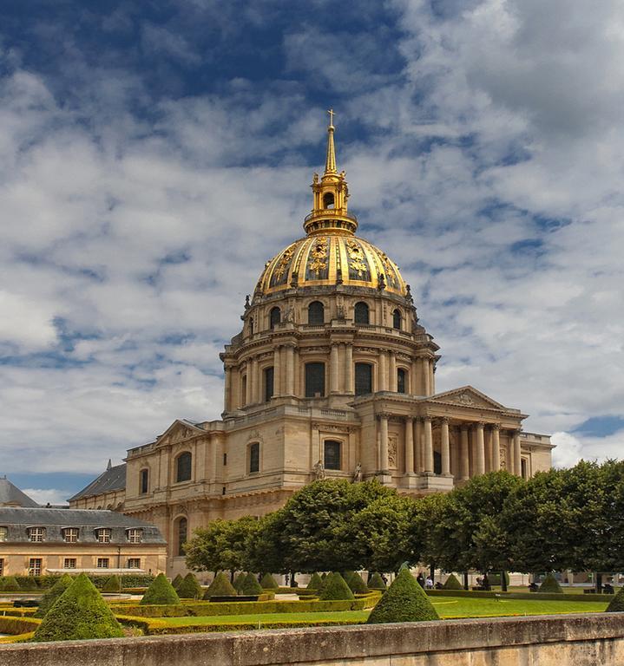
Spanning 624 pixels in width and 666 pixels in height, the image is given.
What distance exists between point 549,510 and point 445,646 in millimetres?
34298

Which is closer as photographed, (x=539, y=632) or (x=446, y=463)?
(x=539, y=632)

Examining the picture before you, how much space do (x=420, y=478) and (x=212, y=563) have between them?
20307mm

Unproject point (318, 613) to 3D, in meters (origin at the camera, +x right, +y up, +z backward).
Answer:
(0.22, -10.28, -32.75)

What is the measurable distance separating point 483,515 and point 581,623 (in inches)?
1372

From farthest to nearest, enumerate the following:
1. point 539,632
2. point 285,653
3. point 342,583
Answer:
point 342,583 → point 539,632 → point 285,653

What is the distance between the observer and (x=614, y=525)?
44.2m

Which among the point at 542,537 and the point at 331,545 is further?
the point at 331,545

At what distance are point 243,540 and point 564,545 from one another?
25732mm

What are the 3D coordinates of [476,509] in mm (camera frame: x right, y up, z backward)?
(9275, -9986, -50594)

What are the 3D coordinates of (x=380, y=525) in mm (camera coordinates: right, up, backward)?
(4190, -11749, -54688)

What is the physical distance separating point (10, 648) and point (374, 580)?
44.4 metres

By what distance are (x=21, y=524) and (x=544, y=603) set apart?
44.4 metres

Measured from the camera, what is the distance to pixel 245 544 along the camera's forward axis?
61750 mm

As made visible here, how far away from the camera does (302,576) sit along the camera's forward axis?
68.1 m

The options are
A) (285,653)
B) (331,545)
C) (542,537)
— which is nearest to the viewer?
(285,653)

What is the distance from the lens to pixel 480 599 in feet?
133

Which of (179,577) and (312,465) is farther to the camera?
(312,465)

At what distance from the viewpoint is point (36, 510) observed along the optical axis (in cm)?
7081

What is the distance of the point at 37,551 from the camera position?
6681cm

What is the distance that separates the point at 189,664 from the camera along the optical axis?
36.4ft

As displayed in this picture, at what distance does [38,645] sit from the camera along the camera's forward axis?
10.4m

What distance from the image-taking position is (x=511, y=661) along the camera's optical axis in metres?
13.7
